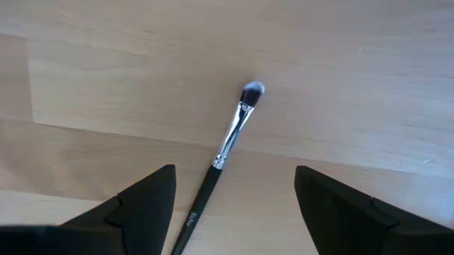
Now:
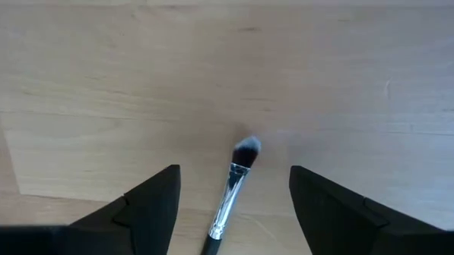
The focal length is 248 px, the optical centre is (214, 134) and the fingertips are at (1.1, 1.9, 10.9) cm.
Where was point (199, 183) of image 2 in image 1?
[205, 120]
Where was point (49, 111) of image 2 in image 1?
[78, 42]
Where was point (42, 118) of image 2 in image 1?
[71, 49]
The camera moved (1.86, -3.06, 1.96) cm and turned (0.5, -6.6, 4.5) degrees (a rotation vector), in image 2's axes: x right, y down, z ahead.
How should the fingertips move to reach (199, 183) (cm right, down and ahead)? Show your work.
Same point in image 1: (205, 120)
Lens distortion: small
Without the rotation = (205, 120) rotated by (-0.5, 6.6, -4.5) degrees = (233, 122)
Disparity in y = 122 - 183 = -61 px
Pixels from centre = 122 - 134 = -12 px
Depth = (focal length * move down - pixels from centre * move ahead) / disparity = (248 * (-3.06) - (-12) * 1.96) / (-61) = (-758.88 - (-23.52)) / (-61) = -735.36 / (-61) = 12.1 cm
Right of the camera = (x - centre x) * depth / focal length = (199 - 214) * 12.1 / 248 = -0.7 cm
Down from the camera = (y - centre y) * depth / focal length = (183 - 134) * 12.1 / 248 = 2.4 cm
From the fingertips = (right, down, depth) - fingertips = (-0.7, 2.4, 12.1) - (1.1, 1.9, 10.9) = (-1.8, 0.5, 1.2) cm
Would closing now pinch that exact spot? maybe
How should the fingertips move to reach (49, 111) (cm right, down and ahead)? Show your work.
Same point in image 1: (78, 42)
Lens distortion: small
Without the rotation = (78, 42) rotated by (-0.5, 6.6, -4.5) degrees = (107, 59)
Disparity in x = 107 - 49 = 58 px
Pixels from centre = 107 - 214 = -107 px
Depth = (focal length * move right - pixels from centre * move ahead) / disparity = (248 * 1.86 - (-107) * 1.96) / 58 = (461.28 - (-209.72)) / 58 = 671 / 58 = 11.6 cm
Right of the camera: about -7.9 cm
Down from the camera: about -1.1 cm
From the fingertips = (right, down, depth) - fingertips = (-7.9, -1.1, 11.6) - (1.1, 1.9, 10.9) = (-9.0, -3.0, 0.7) cm
Would closing now pinch that exact spot? no
